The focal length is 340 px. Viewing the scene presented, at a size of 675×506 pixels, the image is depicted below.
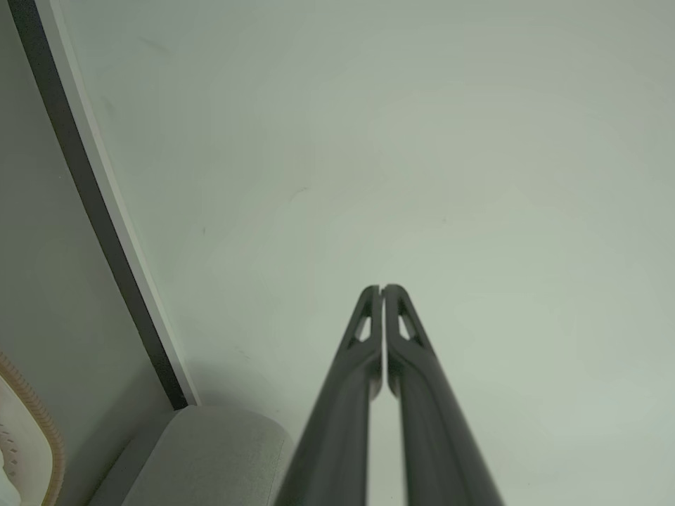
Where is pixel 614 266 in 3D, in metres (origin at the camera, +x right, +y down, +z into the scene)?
(0.512, 0.023, 0.576)

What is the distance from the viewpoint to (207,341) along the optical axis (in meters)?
0.77

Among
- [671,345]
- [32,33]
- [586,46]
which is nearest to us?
[586,46]

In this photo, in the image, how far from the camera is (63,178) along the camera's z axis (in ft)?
1.95

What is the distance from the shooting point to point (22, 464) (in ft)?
1.27

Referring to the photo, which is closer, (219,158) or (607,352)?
(219,158)

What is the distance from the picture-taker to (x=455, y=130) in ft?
1.67

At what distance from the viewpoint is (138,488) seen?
567 millimetres

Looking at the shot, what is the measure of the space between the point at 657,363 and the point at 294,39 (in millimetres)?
955

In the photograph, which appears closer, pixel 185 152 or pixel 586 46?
pixel 586 46

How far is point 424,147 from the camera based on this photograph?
0.53m

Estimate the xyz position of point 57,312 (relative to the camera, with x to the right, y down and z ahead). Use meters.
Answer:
(-0.447, 0.096, 0.578)

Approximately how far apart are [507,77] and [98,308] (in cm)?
78.8

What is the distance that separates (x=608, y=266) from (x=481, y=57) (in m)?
0.44

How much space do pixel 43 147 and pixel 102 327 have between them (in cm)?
32.0

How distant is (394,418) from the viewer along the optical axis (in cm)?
81.4

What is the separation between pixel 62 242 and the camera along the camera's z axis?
59.4 centimetres

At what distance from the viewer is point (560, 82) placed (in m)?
0.46

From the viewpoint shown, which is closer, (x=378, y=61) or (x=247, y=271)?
(x=378, y=61)

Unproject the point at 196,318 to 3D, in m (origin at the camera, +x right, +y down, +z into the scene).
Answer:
(-0.290, 0.136, 0.737)

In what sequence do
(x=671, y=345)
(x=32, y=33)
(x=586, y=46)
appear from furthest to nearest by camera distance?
(x=671, y=345)
(x=32, y=33)
(x=586, y=46)

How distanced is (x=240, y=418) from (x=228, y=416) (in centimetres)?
2.5

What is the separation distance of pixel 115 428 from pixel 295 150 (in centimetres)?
64.6
